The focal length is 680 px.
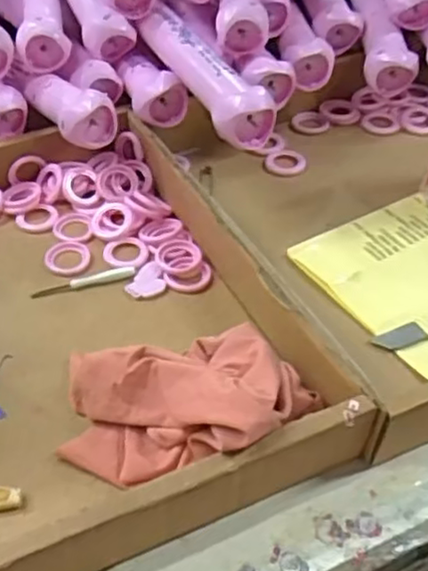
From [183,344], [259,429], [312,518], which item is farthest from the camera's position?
[183,344]

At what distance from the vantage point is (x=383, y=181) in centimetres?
64.0

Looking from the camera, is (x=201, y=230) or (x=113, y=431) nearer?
(x=113, y=431)

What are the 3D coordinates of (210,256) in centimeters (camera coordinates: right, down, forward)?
(-0.4, -2.4, 54.7)

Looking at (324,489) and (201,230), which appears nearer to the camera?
(324,489)

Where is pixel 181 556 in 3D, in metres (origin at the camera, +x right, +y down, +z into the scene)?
(-0.020, 0.155, 0.394)

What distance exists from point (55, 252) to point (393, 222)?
0.944 ft

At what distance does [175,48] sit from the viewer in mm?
581

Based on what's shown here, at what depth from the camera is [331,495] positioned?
1.391ft

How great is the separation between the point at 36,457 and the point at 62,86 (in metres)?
0.33

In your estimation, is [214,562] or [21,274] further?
[21,274]

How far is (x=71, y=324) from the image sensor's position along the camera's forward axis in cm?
50.0

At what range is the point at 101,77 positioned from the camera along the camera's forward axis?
609 mm

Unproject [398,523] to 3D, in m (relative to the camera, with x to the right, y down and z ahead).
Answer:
(0.106, 0.139, 0.416)

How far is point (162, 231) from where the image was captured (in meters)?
0.57

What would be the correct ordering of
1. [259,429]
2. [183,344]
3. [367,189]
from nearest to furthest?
[259,429], [183,344], [367,189]

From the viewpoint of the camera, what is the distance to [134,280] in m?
0.53

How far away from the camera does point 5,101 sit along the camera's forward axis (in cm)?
57.0

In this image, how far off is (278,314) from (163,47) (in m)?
0.28

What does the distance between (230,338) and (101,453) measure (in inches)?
4.39

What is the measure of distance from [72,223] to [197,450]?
0.26m

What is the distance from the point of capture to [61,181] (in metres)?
0.59

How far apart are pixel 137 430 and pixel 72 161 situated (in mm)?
292
